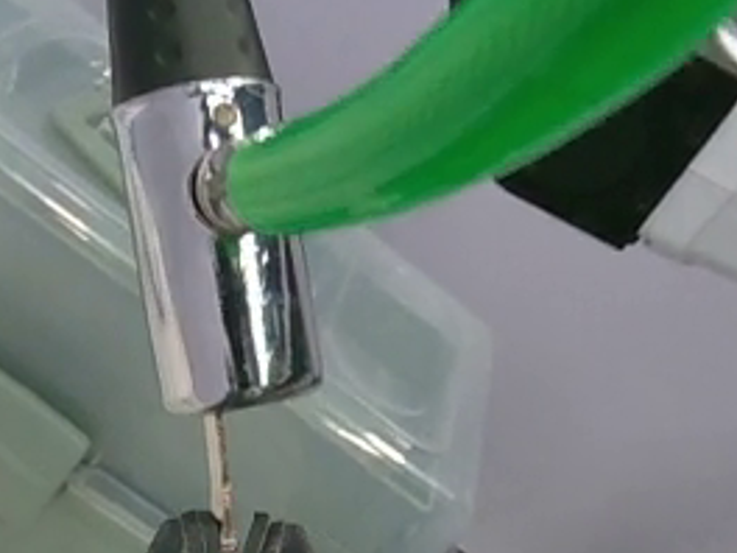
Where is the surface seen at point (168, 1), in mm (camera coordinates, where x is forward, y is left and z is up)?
(132, 24, 32)

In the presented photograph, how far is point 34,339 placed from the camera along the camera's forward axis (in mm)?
478

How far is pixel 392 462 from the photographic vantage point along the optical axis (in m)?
0.491

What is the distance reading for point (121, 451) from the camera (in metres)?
0.493

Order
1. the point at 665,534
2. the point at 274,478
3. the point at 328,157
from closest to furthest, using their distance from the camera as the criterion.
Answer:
1. the point at 328,157
2. the point at 274,478
3. the point at 665,534

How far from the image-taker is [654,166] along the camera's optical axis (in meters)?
0.316

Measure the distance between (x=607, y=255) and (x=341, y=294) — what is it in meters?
0.236

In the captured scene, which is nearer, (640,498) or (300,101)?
(300,101)

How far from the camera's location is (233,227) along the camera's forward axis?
127 mm

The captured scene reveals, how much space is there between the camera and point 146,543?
1.614ft

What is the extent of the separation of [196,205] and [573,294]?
0.624 metres

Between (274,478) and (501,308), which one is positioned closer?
(274,478)

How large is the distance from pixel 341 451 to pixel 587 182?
0.211 m

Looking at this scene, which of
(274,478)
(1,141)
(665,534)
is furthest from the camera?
(665,534)

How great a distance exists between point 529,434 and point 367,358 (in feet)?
0.958

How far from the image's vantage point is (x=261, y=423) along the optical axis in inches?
19.09

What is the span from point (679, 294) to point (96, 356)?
15.90 inches

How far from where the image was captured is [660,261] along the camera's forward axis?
71.7cm

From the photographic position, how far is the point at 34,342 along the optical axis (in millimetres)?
479

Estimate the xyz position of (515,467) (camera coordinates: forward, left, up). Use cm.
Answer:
(79.5, -10.6, -14.0)

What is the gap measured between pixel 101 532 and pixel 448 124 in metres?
0.467

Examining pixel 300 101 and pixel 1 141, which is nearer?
pixel 1 141

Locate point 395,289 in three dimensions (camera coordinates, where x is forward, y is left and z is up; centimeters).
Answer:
(59.7, -1.4, -0.8)
